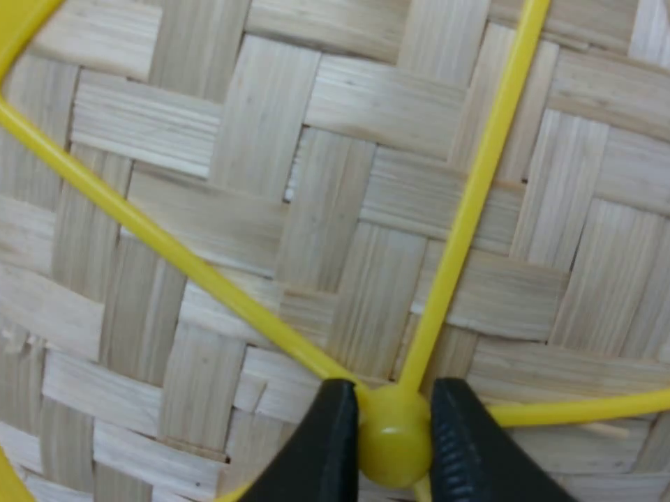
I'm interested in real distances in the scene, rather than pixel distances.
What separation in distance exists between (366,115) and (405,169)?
1.2 cm

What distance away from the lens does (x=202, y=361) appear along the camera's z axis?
12.7cm

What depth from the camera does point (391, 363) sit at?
121 mm

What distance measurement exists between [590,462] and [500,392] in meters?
0.024

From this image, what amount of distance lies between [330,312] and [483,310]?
0.029 meters

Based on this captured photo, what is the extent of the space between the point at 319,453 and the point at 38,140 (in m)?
0.081

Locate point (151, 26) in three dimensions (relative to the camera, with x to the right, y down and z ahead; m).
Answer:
(-0.034, -0.041, 0.120)

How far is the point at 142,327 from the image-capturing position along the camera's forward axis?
128 millimetres

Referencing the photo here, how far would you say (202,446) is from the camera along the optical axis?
13.1 cm

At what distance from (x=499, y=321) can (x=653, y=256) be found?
0.102ft

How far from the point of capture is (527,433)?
0.406 feet

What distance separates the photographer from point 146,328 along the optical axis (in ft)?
0.419

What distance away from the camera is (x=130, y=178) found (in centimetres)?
12.4

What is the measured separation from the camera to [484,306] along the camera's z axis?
11.8 centimetres

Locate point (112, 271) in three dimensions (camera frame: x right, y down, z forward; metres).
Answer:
(-0.043, 0.004, 0.126)

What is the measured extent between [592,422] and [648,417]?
11mm

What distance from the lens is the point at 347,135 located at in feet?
0.382

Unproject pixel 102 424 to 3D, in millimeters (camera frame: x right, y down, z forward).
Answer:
(-48, 36, 134)
